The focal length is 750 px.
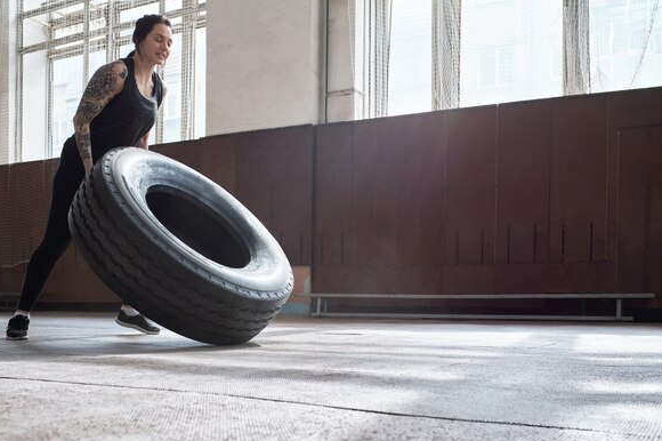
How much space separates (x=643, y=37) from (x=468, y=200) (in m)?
1.66

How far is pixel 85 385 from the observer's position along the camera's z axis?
1.48 metres

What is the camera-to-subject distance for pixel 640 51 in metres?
5.24

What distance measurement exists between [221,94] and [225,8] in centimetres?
80

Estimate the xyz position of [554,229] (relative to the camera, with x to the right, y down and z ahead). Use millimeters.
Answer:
(1567, 60, 5244)

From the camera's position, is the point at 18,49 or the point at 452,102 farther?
the point at 18,49

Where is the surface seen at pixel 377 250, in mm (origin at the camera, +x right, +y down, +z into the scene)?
(366, 239, 5918)

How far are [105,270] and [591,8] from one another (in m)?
4.52

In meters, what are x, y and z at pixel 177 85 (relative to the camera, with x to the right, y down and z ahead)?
(-1.60, -1.41, 7.79)

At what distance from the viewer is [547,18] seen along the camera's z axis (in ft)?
18.5

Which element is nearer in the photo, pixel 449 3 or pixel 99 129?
pixel 99 129

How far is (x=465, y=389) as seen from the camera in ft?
4.79

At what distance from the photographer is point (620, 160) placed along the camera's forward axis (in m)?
5.12

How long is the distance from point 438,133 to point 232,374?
14.2 ft

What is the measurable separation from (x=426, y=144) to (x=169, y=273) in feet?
12.8

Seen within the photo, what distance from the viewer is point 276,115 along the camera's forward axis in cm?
660

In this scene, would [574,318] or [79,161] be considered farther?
[574,318]

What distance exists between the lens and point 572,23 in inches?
220

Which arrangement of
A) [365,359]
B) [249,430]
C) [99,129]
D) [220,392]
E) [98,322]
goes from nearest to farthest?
[249,430], [220,392], [365,359], [99,129], [98,322]

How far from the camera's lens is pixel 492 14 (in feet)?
19.0

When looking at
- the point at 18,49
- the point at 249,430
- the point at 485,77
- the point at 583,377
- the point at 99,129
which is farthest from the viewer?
the point at 18,49

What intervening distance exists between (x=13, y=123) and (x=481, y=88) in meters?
5.88

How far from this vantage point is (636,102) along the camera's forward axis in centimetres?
512
